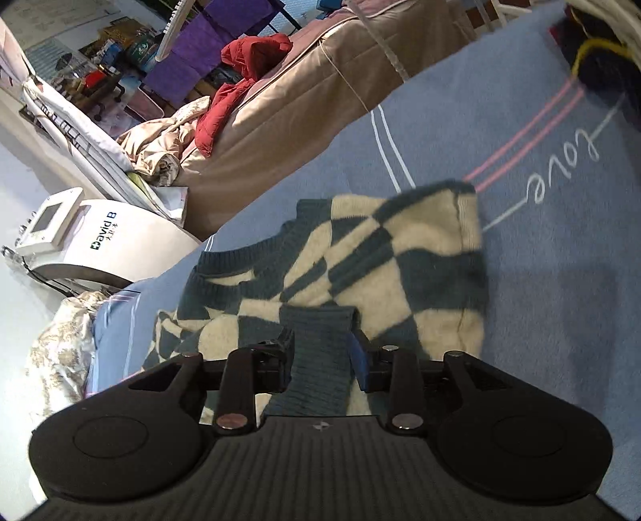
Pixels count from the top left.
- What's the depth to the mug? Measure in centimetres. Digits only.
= no mug in view
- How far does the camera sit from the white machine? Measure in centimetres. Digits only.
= 85.4
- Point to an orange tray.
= orange tray not found
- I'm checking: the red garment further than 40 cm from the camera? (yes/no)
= yes
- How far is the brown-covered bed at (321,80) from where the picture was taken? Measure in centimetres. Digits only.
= 81.3
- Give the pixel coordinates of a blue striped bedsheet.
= (521,140)
